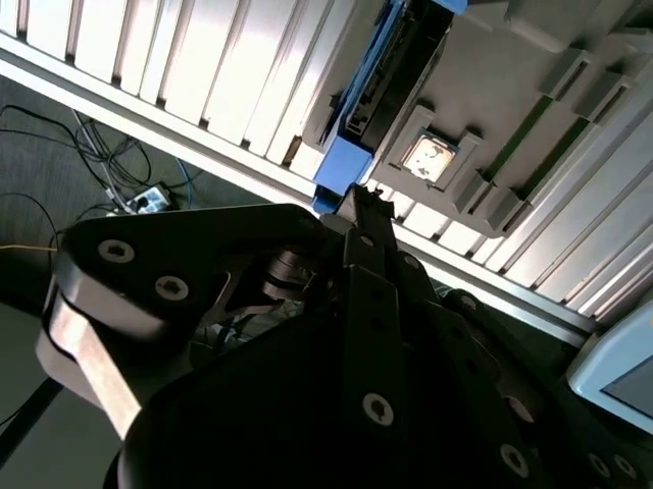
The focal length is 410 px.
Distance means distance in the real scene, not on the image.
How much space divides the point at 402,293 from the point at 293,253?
0.105ft

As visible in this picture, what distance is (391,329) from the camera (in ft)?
0.282

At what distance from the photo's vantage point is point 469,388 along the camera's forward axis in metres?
0.077

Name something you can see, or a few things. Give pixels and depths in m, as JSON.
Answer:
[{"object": "disk", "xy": [393, 72], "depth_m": 0.178}]

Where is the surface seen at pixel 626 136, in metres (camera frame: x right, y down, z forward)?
(0.250, -0.088, 0.330)

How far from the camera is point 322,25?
0.307 meters

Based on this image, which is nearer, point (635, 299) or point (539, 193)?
point (539, 193)

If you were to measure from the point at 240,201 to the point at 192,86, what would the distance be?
0.978 meters

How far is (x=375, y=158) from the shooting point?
0.659 ft

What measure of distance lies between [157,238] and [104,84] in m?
0.325

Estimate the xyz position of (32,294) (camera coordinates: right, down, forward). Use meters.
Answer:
(-1.132, 0.203, 1.545)

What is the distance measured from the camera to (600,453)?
82mm

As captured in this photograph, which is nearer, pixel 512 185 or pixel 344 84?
pixel 344 84

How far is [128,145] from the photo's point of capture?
123.2 centimetres

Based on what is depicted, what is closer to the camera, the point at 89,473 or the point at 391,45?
the point at 391,45

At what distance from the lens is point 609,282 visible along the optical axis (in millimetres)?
400

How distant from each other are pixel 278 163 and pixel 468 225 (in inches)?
7.27

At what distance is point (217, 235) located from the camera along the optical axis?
0.309 ft
